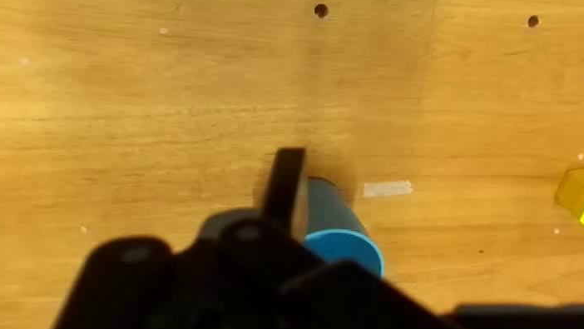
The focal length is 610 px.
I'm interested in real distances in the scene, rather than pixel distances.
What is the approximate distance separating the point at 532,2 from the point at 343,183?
198 millimetres

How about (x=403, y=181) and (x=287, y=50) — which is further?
(x=403, y=181)

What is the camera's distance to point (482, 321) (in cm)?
9.2

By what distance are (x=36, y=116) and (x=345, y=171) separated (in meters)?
0.218

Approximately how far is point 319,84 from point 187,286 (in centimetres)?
33.6

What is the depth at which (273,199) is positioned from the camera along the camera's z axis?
0.429 ft

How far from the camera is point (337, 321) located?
86 mm

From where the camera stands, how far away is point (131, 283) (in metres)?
0.103

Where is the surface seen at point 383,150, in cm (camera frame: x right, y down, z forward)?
(7.1, -1.1, 47.0)

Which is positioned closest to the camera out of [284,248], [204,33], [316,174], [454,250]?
[284,248]

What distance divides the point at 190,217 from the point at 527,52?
0.285 meters

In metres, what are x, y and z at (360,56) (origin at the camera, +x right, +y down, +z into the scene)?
(0.049, -0.078, 0.431)

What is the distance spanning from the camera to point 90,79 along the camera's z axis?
41.8 cm

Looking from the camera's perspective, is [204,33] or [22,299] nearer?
[204,33]

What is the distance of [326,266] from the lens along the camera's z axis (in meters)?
0.098

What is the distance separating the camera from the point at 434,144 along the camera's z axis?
47.3 cm

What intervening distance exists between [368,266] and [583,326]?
336 millimetres

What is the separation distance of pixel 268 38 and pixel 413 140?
13.9cm

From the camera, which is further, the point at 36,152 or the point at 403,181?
the point at 403,181

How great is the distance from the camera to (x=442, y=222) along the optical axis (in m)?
0.510

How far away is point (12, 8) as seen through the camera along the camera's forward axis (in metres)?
0.392

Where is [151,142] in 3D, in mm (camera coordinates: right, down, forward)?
(-97, -16, 444)

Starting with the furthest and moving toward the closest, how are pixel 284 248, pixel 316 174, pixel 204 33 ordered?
pixel 316 174 → pixel 204 33 → pixel 284 248
